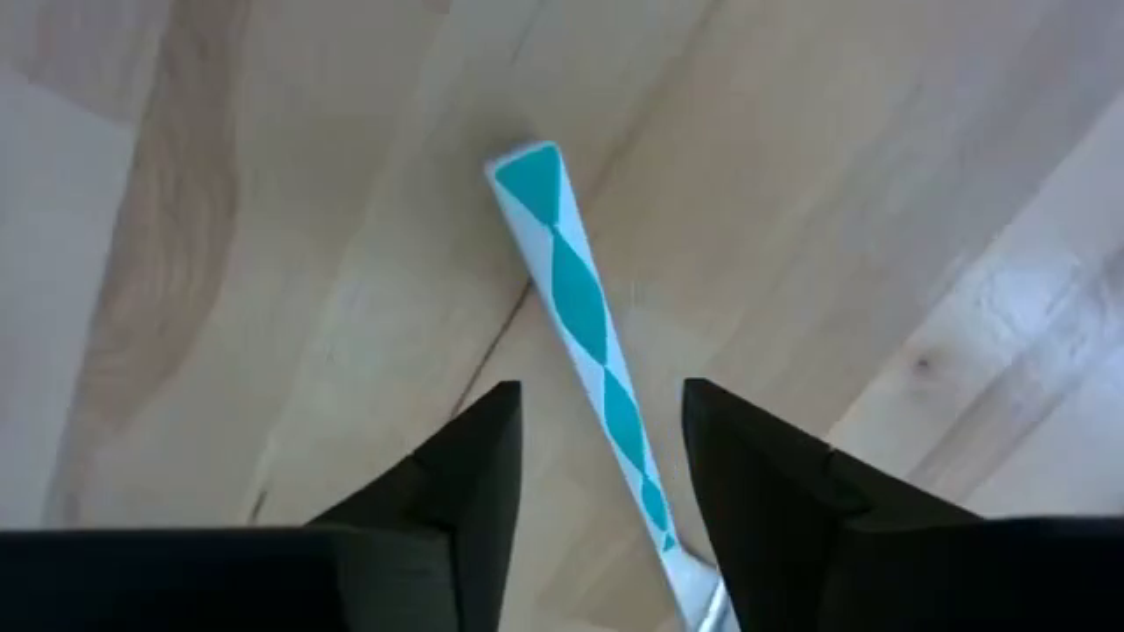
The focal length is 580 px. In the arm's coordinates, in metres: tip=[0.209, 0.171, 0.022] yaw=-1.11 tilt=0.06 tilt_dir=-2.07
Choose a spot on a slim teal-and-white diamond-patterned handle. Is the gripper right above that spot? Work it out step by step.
Slim teal-and-white diamond-patterned handle: pixel (580, 325)
Where the gripper would land: (604, 354)
Error right in the picture ≈ -0.006 m
Error up in the picture ≈ 0.008 m
Picture right, in the arm's axes = (cos(yaw), sin(yaw)) = (cos(-1.11), sin(-1.11)) = (0.445, -0.896)
Picture up, in the arm's axes = (-sin(yaw), cos(yaw)) = (0.896, 0.445)
Move = error right · picture right + error up · picture up = -0.006 · (0.445, -0.896) + 0.008 · (0.896, 0.445) = (0.004, 0.009) m
Goal = tip + move = (0.209, 0.171) + (0.004, 0.009) = (0.213, 0.180) m
Distance to move = √(0.004² + 0.009²) = 0.010 m
Lined up (within 0.02 m)? 0.010 < 0.02, so yes
